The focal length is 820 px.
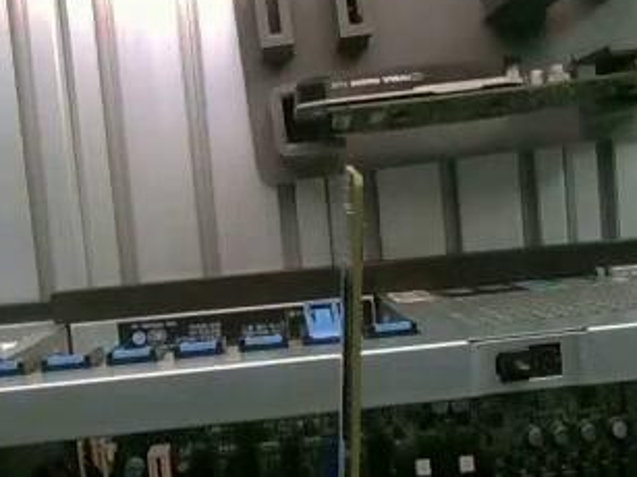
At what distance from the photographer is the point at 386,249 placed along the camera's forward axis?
40.3 cm

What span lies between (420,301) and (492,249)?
80 mm

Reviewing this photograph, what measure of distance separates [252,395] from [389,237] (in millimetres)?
186

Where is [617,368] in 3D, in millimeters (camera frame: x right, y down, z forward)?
(88, 38, 239)

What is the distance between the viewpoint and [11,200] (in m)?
0.390

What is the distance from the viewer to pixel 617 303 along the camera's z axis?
0.288 metres

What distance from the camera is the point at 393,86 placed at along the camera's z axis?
32.3 cm

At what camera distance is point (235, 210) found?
0.398 meters

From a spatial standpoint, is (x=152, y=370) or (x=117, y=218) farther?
(x=117, y=218)

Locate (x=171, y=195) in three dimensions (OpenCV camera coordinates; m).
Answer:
(-0.071, -0.020, 0.396)

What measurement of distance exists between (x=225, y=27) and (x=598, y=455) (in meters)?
0.275

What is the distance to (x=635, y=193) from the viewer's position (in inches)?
16.27

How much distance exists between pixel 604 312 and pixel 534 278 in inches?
4.88

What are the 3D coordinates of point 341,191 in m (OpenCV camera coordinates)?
(0.011, -0.022, 0.402)

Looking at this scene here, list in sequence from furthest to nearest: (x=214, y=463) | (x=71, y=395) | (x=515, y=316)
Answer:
1. (x=214, y=463)
2. (x=515, y=316)
3. (x=71, y=395)

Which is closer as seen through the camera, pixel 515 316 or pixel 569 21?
pixel 515 316

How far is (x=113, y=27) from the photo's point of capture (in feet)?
1.291

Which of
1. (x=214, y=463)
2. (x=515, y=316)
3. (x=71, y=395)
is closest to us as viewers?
(x=71, y=395)

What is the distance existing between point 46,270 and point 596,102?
0.888ft

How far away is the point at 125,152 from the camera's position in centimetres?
39.4

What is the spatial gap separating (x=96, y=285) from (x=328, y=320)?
0.551 ft

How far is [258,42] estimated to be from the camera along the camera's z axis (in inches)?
14.73

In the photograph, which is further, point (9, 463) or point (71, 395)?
point (9, 463)
